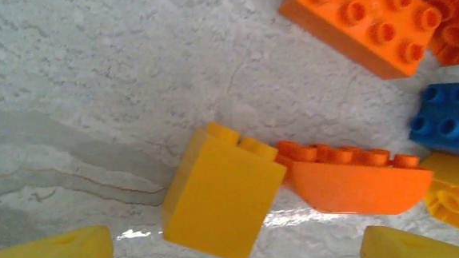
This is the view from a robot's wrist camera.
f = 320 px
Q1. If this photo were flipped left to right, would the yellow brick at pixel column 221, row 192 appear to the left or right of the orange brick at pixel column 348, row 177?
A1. right

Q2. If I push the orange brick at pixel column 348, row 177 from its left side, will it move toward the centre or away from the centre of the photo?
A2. away from the centre

